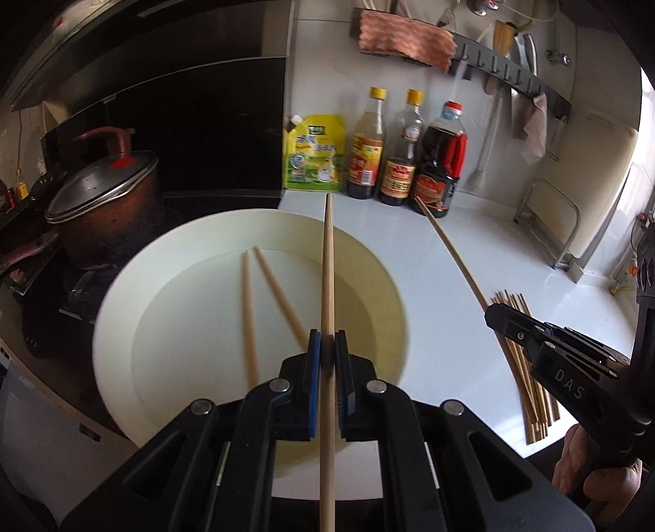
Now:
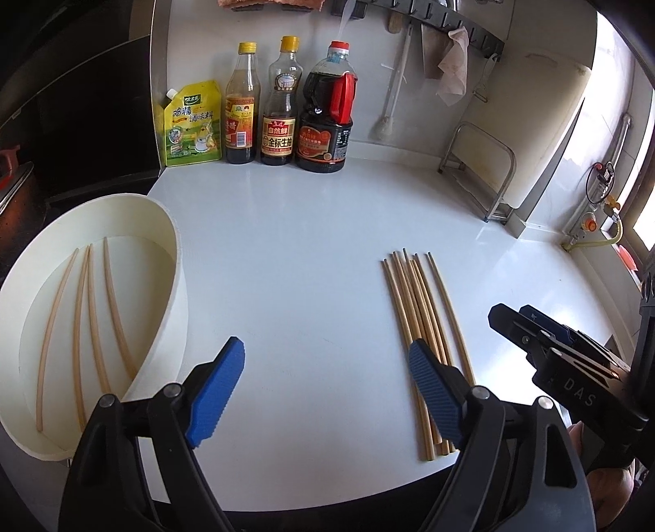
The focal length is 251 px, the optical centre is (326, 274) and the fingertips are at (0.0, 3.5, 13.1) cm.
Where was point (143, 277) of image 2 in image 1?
[314, 292]
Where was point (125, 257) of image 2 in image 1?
[286, 269]
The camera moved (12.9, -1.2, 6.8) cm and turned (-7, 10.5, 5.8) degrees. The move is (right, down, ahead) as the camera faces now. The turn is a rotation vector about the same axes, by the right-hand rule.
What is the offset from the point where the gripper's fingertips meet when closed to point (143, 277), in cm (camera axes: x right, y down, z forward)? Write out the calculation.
Same point in image 1: (314, 292)
Lens distortion: too large to triangulate
Estimated depth: about 21.1 cm
Right of the camera: about -19.2 cm
Down from the camera: about 0.3 cm
From the fingertips = (right, down, depth) - fingertips = (-19.2, 0.3, 21.1) - (0.0, 3.5, 13.1) = (-19.2, -3.2, 8.0) cm
Between the fingers? no
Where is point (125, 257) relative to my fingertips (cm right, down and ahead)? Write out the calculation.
Same point in image 1: (286, 269)
Lens distortion: too large to triangulate
Estimated depth: about 22.1 cm
Right of the camera: about -23.4 cm
Down from the camera: about -2.0 cm
From the fingertips = (right, down, depth) - fingertips = (-23.4, -2.0, 22.1) - (0.0, 3.5, 13.1) = (-23.4, -5.5, 9.0) cm
Between the fingers? no
